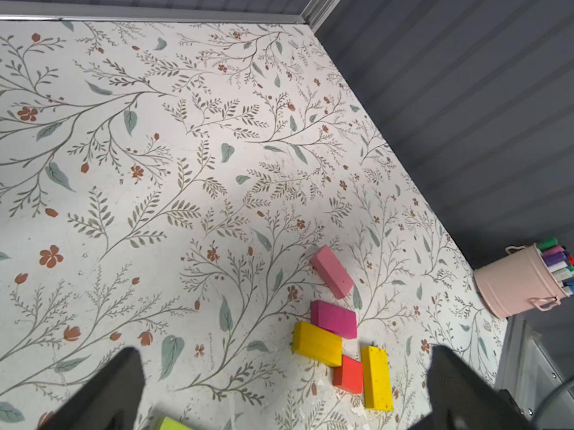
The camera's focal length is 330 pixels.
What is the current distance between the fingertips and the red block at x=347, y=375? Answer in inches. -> 12.6 inches
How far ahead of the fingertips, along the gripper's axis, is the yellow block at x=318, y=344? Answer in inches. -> 7.2 inches
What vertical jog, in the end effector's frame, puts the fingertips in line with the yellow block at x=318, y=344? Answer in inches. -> Down: 9.0 inches
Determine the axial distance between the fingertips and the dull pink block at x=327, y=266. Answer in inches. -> 10.4 inches
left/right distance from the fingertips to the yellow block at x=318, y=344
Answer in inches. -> Right: 1.5 inches
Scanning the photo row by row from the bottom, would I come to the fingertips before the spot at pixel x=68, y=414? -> No
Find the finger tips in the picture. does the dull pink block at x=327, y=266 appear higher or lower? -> Higher
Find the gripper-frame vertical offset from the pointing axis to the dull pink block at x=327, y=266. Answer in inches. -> Down: 7.9 inches
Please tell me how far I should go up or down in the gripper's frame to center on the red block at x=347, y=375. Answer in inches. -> Down: 10.3 inches
